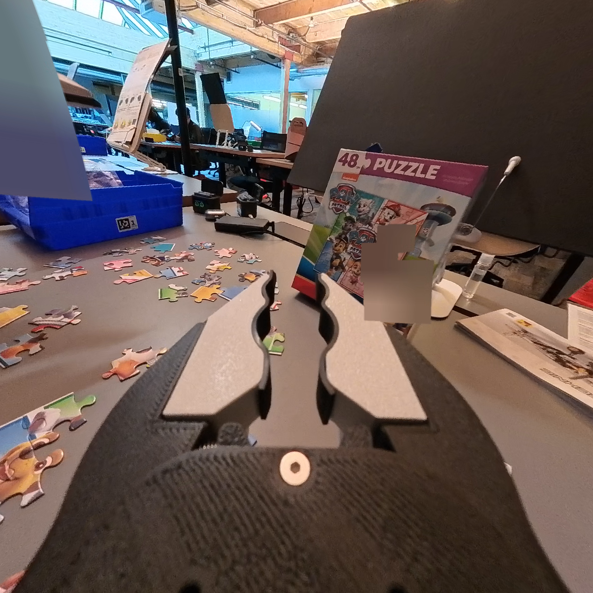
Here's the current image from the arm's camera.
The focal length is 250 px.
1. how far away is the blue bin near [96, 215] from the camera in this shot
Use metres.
0.481
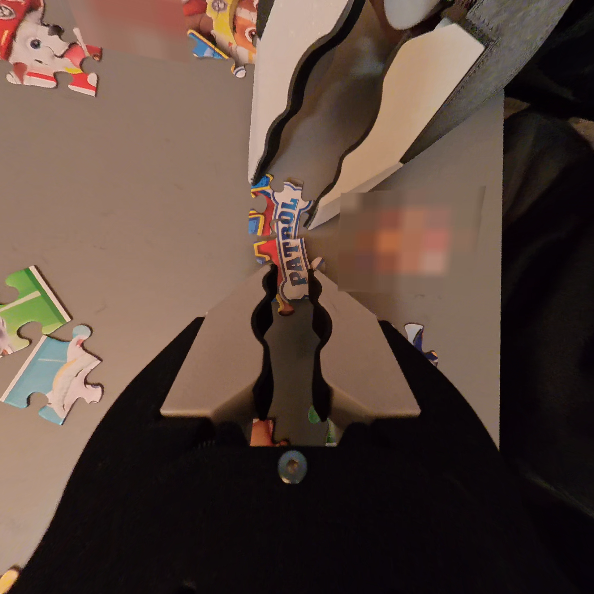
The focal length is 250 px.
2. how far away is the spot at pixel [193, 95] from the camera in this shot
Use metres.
0.158
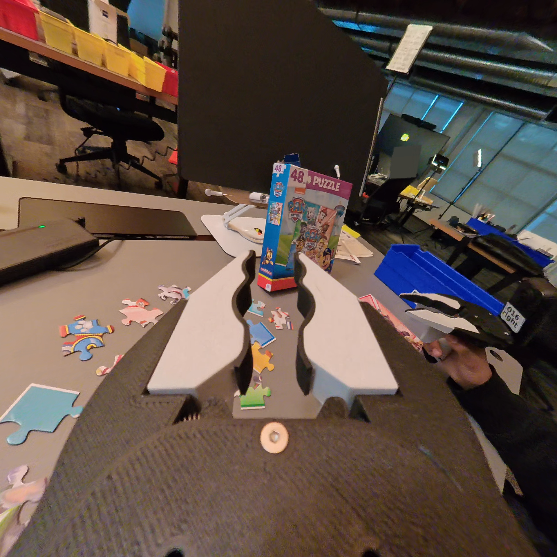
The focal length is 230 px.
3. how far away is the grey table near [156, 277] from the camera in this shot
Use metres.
0.359
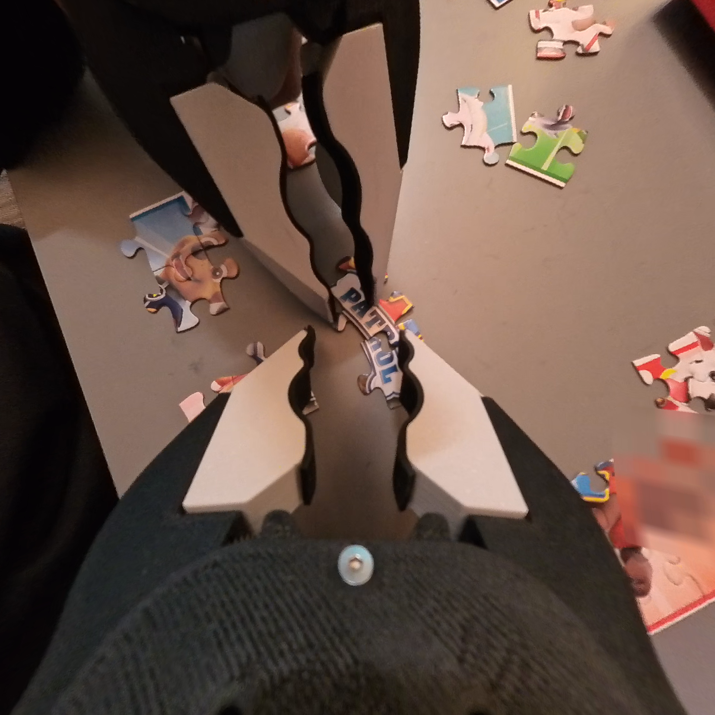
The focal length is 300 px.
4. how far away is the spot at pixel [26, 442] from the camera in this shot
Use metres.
0.166
